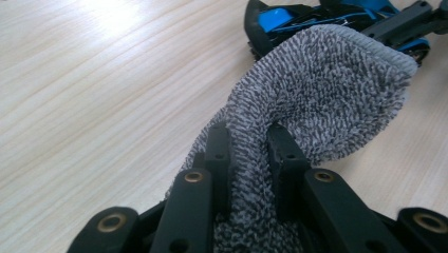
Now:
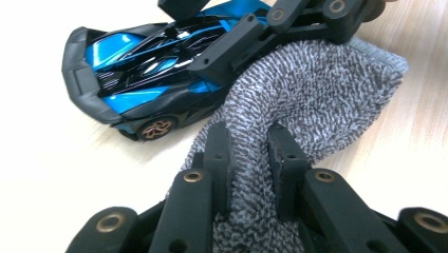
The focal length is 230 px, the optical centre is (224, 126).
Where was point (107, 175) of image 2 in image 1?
hidden
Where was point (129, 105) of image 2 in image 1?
hidden
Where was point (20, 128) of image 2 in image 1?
[186, 72]
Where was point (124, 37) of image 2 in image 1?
[280, 12]
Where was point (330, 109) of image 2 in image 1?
moved
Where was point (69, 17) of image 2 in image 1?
out of view
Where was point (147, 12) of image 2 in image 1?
out of view
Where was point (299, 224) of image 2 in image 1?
on the gripper
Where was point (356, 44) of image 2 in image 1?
moved
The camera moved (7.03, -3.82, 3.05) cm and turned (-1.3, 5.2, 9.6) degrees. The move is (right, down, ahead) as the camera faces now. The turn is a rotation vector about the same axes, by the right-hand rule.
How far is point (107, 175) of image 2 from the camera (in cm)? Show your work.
Match in image 1: hidden, so can't triangulate
Estimated depth ≈ 12.6 cm
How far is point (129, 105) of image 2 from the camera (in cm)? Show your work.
Match in image 1: hidden, so can't triangulate
Estimated depth ≈ 11.2 cm
